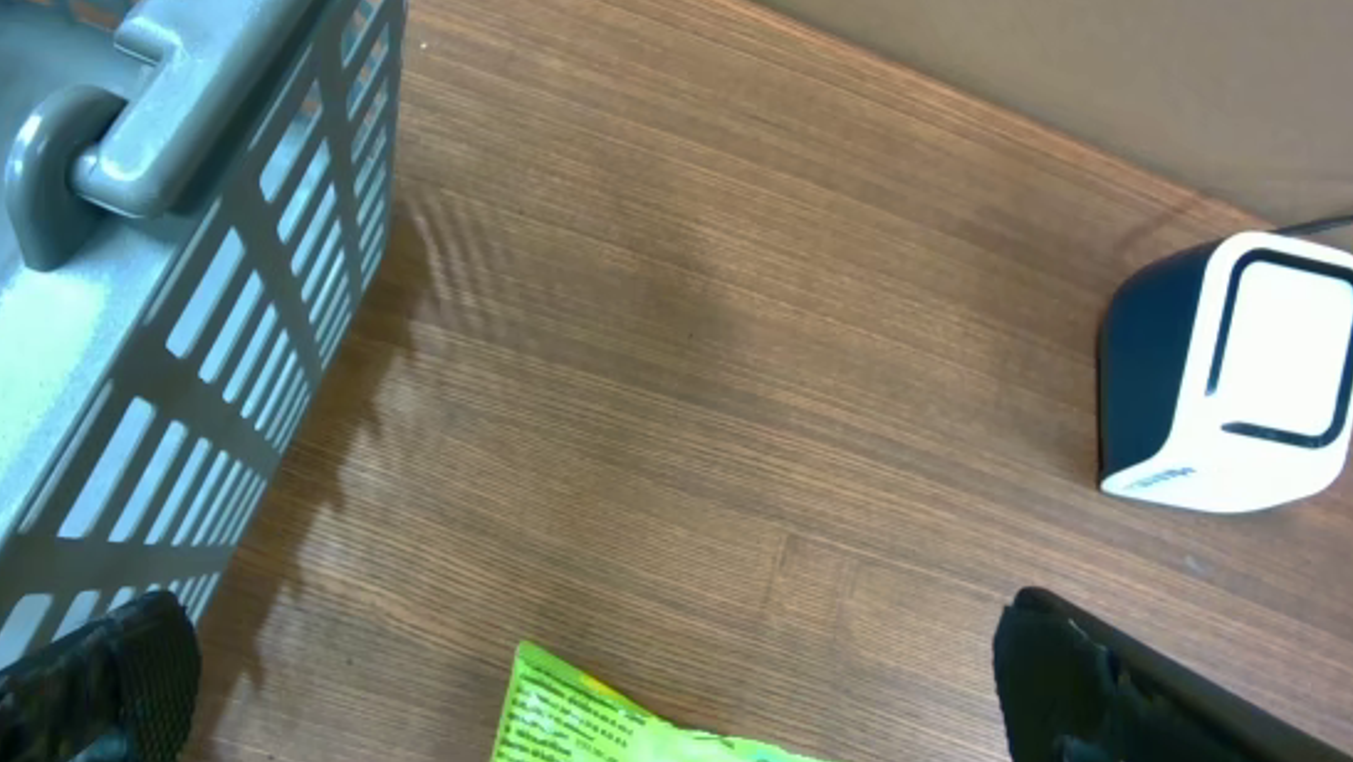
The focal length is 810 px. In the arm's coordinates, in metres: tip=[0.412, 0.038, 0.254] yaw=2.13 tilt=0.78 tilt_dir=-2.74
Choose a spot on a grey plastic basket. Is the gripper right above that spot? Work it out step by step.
Grey plastic basket: pixel (100, 204)
Going straight down, the gripper lands at: (500, 616)
Gap right in the picture ≈ -0.073 m
Gap up in the picture ≈ 0.060 m
Picture right, in the arm's axes = (cos(yaw), sin(yaw)) = (cos(2.13), sin(2.13)) = (-0.531, 0.848)
Picture up, in the arm's axes = (-sin(yaw), cos(yaw)) = (-0.848, -0.531)
Move = gap right · picture right + gap up · picture up = -0.073 · (-0.531, 0.848) + 0.060 · (-0.848, -0.531) = (-0.012, -0.094) m
New position = tip + move = (0.412, 0.038) + (-0.012, -0.094) = (0.400, -0.056) m
Distance to move = √((-0.012)² + (-0.094)²) = 0.095 m
Lined up (within 0.02 m)? 0.095 ≥ 0.02, so no
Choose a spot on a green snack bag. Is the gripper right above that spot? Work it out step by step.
Green snack bag: pixel (580, 743)
Going straight down, the gripper lands at: (500, 616)
Gap right in the picture ≈ 0.032 m
Gap up in the picture ≈ -0.046 m
Picture right, in the arm's axes = (cos(yaw), sin(yaw)) = (cos(2.13), sin(2.13)) = (-0.531, 0.848)
Picture up, in the arm's axes = (-sin(yaw), cos(yaw)) = (-0.848, -0.531)
Move = gap right · picture right + gap up · picture up = 0.032 · (-0.531, 0.848) + (-0.046) · (-0.848, -0.531) = (0.022, 0.052) m
New position = tip + move = (0.412, 0.038) + (0.022, 0.052) = (0.434, 0.090) m
Distance to move = √(0.022² + 0.052²) = 0.056 m
Lined up (within 0.02 m)? 0.056 ≥ 0.02, so no
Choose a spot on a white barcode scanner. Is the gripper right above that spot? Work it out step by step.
White barcode scanner: pixel (1237, 322)
Going straight down, the gripper lands at: (500, 616)
Gap right in the picture ≈ 0.320 m
Gap up in the picture ≈ 0.127 m
Picture right, in the arm's axes = (cos(yaw), sin(yaw)) = (cos(2.13), sin(2.13)) = (-0.531, 0.848)
Picture up, in the arm's axes = (-sin(yaw), cos(yaw)) = (-0.848, -0.531)
Move = gap right · picture right + gap up · picture up = 0.320 · (-0.531, 0.848) + 0.127 · (-0.848, -0.531) = (-0.278, 0.204) m
New position = tip + move = (0.412, 0.038) + (-0.278, 0.204) = (0.134, 0.242) m
Distance to move = √((-0.278)² + 0.204²) = 0.345 m
Lined up (within 0.02 m)? 0.345 ≥ 0.02, so no
